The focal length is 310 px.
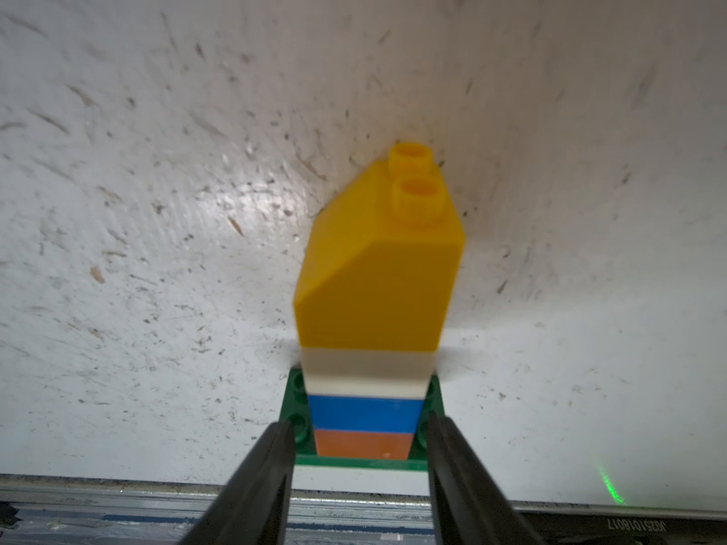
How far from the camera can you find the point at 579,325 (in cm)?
11.7

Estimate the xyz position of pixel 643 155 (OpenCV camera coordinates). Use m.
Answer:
(0.071, -0.028, 0.079)

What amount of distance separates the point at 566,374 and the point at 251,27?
0.526 ft

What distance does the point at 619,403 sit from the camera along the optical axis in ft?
0.50

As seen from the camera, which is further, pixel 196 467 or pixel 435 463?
pixel 196 467

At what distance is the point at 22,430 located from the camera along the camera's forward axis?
0.525 ft

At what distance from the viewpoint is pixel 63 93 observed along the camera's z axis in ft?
0.22

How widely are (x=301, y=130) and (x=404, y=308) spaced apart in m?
0.05

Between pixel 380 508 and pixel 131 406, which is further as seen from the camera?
pixel 380 508

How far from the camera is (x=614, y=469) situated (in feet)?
0.66

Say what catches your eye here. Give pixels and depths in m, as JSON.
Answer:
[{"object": "brown brick", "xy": [364, 443], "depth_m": 0.107}]

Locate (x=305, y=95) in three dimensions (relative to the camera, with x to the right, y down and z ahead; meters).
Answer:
(-0.013, -0.038, 0.068)

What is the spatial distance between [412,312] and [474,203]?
3.6cm

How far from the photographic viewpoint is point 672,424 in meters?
0.17

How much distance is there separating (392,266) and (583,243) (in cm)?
6.8

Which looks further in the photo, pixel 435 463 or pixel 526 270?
pixel 526 270

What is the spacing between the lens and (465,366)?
0.13m

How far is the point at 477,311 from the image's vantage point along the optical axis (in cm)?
11.2
